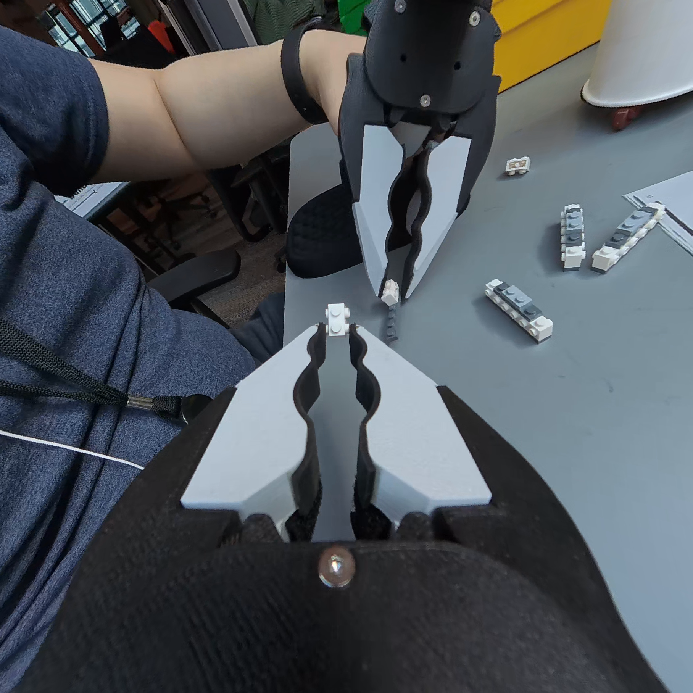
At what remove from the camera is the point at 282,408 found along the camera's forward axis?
0.284ft

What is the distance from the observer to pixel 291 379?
0.097 m

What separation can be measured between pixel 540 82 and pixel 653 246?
266mm

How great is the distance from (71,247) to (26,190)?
5.5cm

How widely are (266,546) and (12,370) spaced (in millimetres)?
207

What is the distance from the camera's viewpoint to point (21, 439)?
0.527ft

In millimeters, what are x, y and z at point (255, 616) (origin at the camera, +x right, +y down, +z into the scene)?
(-13, 40, 44)

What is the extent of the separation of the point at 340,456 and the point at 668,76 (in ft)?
1.116

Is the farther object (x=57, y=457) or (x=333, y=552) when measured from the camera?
(x=57, y=457)

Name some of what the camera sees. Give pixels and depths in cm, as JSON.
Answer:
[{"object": "table", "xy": [519, 310], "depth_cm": 17.8}, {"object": "instruction booklet", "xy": [689, 208], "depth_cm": 18.9}, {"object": "plate", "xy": [391, 323], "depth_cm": 22.2}]

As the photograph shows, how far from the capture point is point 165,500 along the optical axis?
2.47 inches

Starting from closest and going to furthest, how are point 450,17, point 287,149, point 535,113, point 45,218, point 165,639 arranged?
1. point 165,639
2. point 450,17
3. point 45,218
4. point 535,113
5. point 287,149

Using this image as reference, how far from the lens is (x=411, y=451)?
7.4 centimetres

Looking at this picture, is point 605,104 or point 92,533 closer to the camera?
point 92,533

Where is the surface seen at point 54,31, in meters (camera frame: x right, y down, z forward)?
(-4.043, -4.349, 4.328)

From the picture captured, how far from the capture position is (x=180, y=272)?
0.533 meters

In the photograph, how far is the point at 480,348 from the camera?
0.632 feet

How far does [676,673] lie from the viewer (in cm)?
10.0
